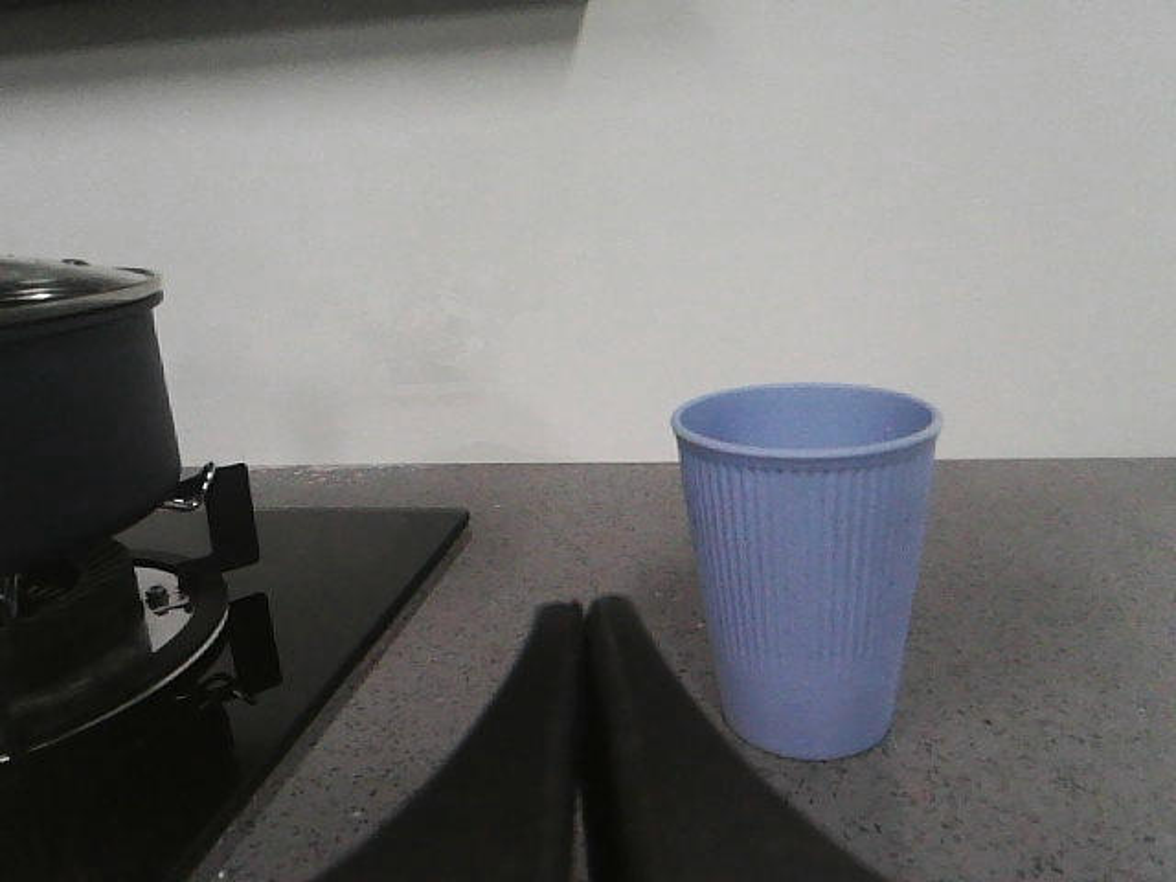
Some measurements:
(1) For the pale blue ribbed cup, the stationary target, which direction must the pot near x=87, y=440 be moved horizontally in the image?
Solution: right
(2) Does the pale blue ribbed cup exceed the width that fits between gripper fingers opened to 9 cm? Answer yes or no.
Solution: no
